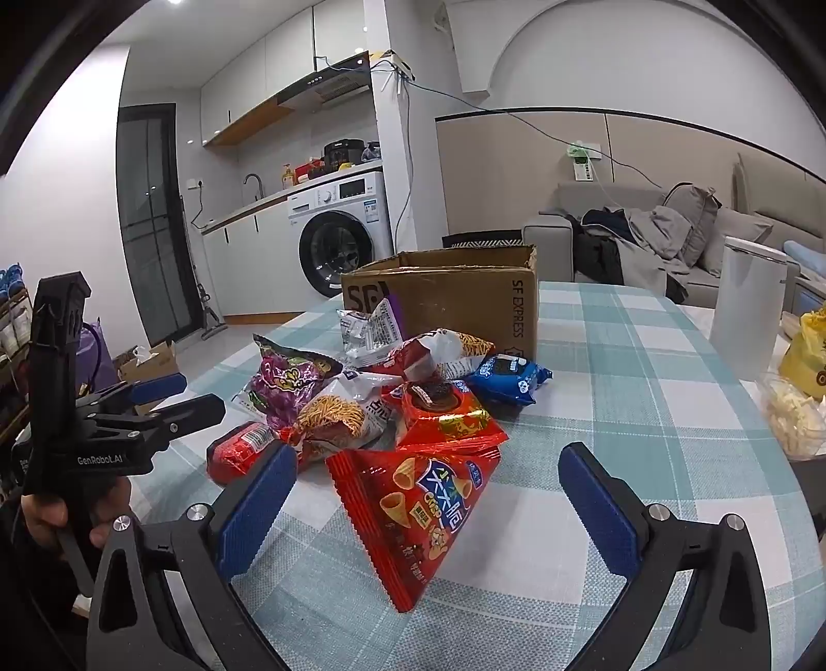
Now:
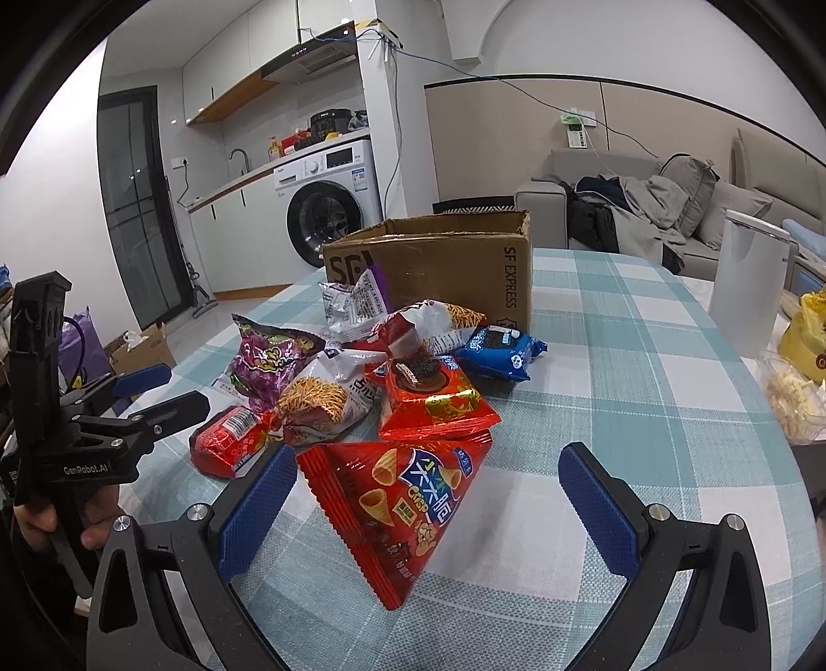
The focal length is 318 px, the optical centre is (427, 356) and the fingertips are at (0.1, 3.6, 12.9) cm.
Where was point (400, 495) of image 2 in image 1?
[417, 499]
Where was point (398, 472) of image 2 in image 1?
[416, 478]
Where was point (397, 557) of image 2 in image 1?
[412, 559]
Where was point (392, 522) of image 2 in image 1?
[408, 524]
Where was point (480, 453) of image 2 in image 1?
[489, 468]
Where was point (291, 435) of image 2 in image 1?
[310, 450]
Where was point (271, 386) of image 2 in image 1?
[289, 405]
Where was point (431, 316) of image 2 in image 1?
[444, 343]
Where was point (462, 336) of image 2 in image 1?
[473, 363]
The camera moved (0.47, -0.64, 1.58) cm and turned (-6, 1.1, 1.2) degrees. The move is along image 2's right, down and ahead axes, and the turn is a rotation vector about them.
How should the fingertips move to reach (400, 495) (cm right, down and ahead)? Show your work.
Match in image 1: (417, 499)
Lens distortion: small
Without the rotation = (417, 499) rotated by (6, -1.1, -1.2) degrees = (414, 461)
Shift in y = 461 - 495 = -34 px
Pixels from centre = 461 - 356 = 105 px
Depth = (focal length * move down - pixels from centre * move ahead) / shift = (318 * (-0.64) - 105 * 1.58) / (-34) = (-203.52 - 165.9) / (-34) = -369.42 / (-34) = 10.9 cm
Right of the camera ≈ -1.0 cm
Down from the camera ≈ 5.1 cm
From the fingertips = (right, down, depth) - fingertips = (-1.0, 5.1, 10.9) - (0.1, 3.6, 12.9) = (-1.1, 1.5, -2.0) cm
Would the fingertips close on that exact spot? yes
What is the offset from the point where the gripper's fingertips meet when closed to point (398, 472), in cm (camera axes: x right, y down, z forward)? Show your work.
Match in image 1: (416, 478)
Lens distortion: small
Without the rotation = (416, 478) rotated by (6, -1.1, -1.2) degrees = (412, 441)
Shift in y = 441 - 472 = -31 px
Pixels from centre = 441 - 356 = 85 px
Depth = (focal length * move down - pixels from centre * move ahead) / shift = (318 * (-0.64) - 85 * 1.58) / (-31) = (-203.52 - 134.3) / (-31) = -337.82 / (-31) = 10.9 cm
Right of the camera ≈ -1.0 cm
Down from the camera ≈ 4.2 cm
From the fingertips = (right, down, depth) - fingertips = (-1.0, 4.2, 10.9) - (0.1, 3.6, 12.9) = (-1.1, 0.6, -2.0) cm
Would the fingertips close on that exact spot? yes
